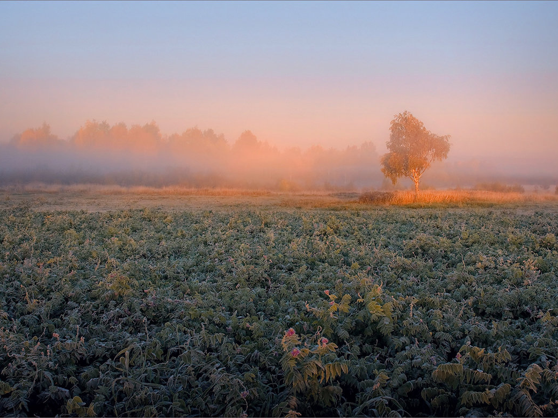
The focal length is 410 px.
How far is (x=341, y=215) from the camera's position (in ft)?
53.2

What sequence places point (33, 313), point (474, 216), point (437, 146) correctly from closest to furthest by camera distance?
point (33, 313) → point (474, 216) → point (437, 146)

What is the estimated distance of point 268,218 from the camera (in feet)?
46.6

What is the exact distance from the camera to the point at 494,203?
25208 mm

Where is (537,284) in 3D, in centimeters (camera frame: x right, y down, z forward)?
(402, 117, 649)

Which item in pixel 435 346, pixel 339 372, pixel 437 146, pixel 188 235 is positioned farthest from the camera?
pixel 437 146

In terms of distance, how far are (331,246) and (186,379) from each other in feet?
19.4

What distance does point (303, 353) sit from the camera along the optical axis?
3.56 metres

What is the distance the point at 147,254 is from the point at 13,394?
551cm

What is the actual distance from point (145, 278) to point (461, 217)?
12.8 metres

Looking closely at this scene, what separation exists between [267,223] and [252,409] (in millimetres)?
10009

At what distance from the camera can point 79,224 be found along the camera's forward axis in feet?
44.5

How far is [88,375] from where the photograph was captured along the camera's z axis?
3.85m

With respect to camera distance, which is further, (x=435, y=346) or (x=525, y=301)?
(x=525, y=301)

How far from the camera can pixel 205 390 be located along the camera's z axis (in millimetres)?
3674

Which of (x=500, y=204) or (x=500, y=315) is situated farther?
(x=500, y=204)

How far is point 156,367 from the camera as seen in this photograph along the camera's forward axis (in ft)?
13.0

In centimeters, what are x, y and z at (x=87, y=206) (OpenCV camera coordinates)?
(-981, -11, 2073)

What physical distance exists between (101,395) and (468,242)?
872 cm

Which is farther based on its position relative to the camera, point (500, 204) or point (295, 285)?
point (500, 204)

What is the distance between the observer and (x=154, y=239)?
1068 cm

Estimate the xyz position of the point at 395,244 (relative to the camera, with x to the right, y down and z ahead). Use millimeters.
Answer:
(2766, 857, 9828)

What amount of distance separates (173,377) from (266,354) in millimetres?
951
